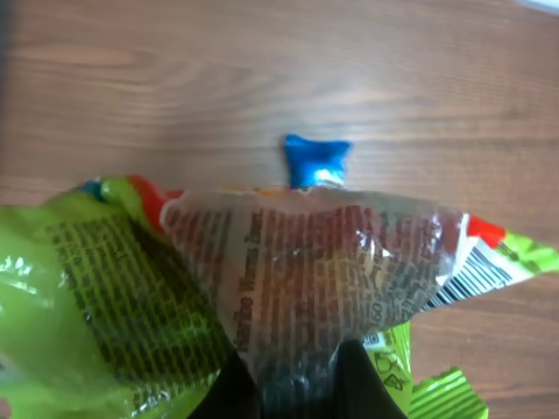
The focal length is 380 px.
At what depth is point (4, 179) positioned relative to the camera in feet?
1.14

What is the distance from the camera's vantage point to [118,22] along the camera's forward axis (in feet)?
1.11

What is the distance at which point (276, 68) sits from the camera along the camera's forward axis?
0.35 meters

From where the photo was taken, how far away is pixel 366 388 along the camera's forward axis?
60 millimetres

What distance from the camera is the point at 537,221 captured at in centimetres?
38.1

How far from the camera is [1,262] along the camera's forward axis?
85mm

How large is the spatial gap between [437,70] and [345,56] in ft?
0.30

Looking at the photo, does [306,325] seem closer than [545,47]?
Yes

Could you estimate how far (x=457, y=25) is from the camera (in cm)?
35.3

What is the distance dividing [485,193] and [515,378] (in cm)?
20.9

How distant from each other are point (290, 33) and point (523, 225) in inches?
11.89

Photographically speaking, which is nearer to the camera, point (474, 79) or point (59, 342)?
point (59, 342)

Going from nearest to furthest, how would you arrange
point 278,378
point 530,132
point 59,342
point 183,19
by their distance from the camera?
point 278,378, point 59,342, point 183,19, point 530,132

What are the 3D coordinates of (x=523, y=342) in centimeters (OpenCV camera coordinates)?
(26.4, 14.4, 39.7)

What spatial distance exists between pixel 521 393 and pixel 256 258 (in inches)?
18.51

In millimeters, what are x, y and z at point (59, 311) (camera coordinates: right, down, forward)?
(-50, 23, 86)

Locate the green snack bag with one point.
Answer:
[92,291]

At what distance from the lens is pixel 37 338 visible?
8.6 cm
